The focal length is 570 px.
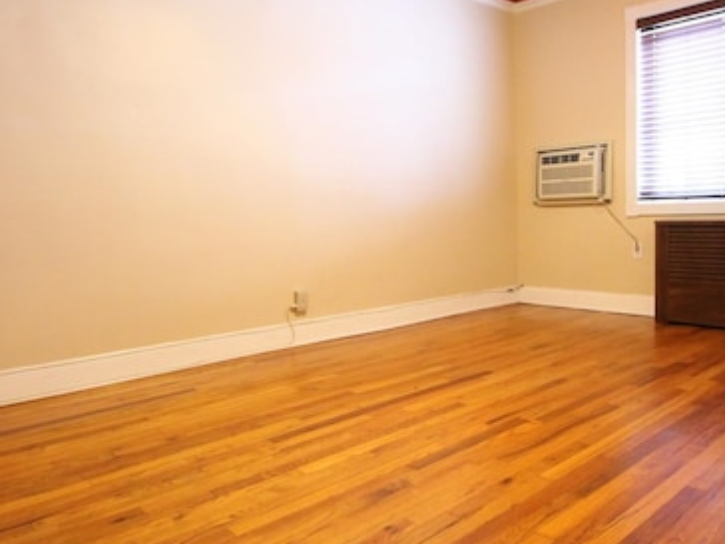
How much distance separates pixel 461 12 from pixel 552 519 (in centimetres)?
386

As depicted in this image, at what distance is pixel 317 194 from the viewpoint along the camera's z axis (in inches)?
138

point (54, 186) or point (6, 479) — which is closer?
point (6, 479)

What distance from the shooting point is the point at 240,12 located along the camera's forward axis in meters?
3.14

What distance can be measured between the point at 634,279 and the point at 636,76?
144 centimetres

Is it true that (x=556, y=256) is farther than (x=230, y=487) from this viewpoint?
Yes

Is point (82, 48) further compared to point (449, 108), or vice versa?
point (449, 108)

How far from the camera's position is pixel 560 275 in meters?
4.45

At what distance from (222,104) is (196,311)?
1.10 metres

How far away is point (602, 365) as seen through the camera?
266cm

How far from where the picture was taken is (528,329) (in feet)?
11.8

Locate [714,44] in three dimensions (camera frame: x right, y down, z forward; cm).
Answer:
(229, -148, 350)

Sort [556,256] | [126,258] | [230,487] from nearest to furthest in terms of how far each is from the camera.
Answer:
1. [230,487]
2. [126,258]
3. [556,256]

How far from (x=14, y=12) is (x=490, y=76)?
320 cm

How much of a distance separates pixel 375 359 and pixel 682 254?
2099 millimetres

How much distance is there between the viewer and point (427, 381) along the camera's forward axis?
2576mm

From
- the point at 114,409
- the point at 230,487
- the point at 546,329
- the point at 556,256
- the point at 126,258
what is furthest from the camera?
the point at 556,256

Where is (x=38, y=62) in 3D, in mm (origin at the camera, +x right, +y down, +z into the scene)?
(-1371, -899, 2586)

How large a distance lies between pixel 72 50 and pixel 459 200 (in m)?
2.64

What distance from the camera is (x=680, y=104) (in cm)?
369

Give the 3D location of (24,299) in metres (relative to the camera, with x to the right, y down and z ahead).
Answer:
(-1.42, 0.12, 2.59)

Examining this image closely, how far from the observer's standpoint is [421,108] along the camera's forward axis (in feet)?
13.2

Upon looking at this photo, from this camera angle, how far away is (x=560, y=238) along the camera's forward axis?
4429 mm
